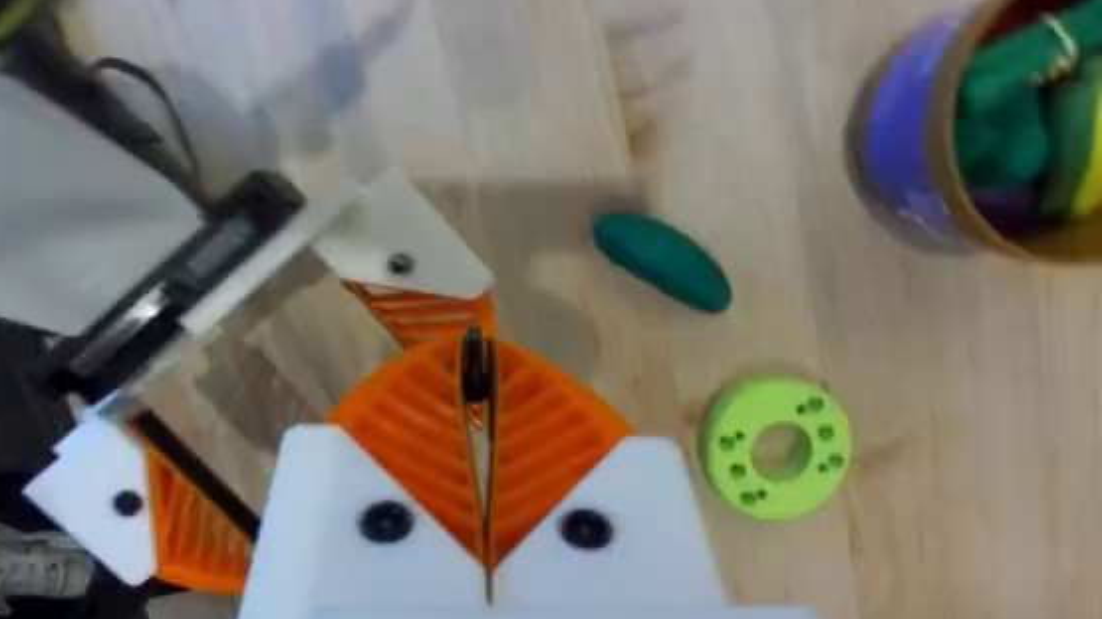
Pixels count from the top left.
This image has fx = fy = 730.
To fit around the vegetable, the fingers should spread 3 centimetres.
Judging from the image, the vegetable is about 9 centimetres long.
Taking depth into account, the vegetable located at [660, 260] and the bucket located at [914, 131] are 13 centimetres apart.
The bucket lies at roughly 35 centimetres from the camera.
